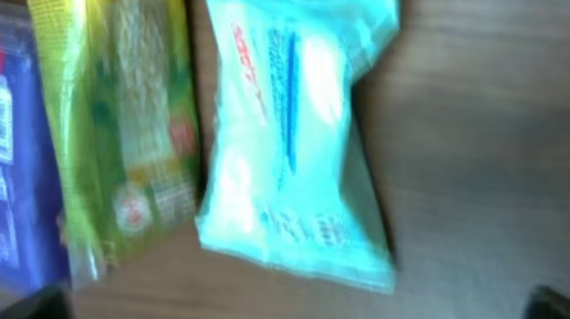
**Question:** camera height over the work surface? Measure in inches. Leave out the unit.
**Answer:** 7.5

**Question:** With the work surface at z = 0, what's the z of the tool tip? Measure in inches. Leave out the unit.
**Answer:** 4.5

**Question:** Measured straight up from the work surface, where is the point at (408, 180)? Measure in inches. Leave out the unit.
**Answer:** 0.0

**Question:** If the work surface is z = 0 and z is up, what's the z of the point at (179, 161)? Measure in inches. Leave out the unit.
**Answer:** 0.7

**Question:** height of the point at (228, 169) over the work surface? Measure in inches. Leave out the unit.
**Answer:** 1.1

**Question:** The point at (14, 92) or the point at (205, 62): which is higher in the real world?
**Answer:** point at (14, 92)

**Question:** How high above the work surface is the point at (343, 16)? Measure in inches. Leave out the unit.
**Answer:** 1.2

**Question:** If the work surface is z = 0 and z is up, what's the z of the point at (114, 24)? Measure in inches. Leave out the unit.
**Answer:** 1.8

